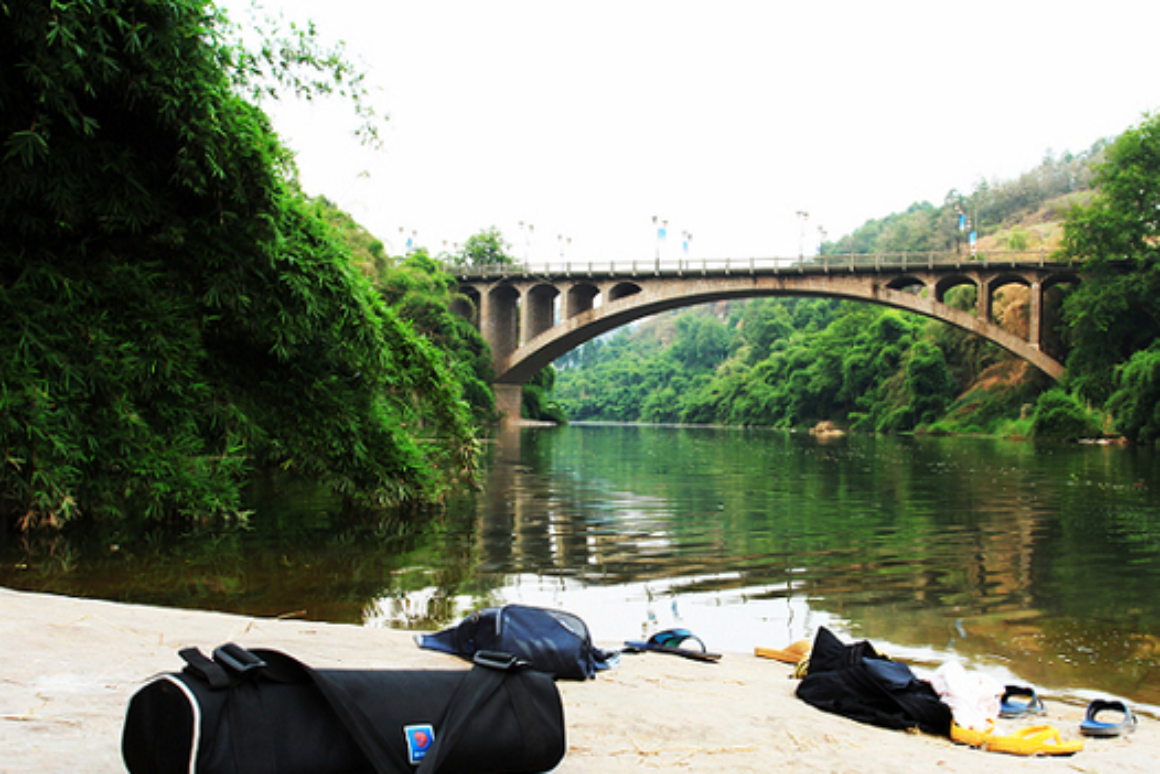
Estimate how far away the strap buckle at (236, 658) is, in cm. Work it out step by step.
Edge pixels: (216, 647), (261, 668)
Physical size ≈ 9.5 cm
Size in pixels = √((261 − 216)² + (668 − 647)²) = 50 px
Focal length ≈ 970 px
Distance from the camera = focal length × physical size ÷ size in pixels = 970 × 9.5 ÷ 50 = 184.3 cm
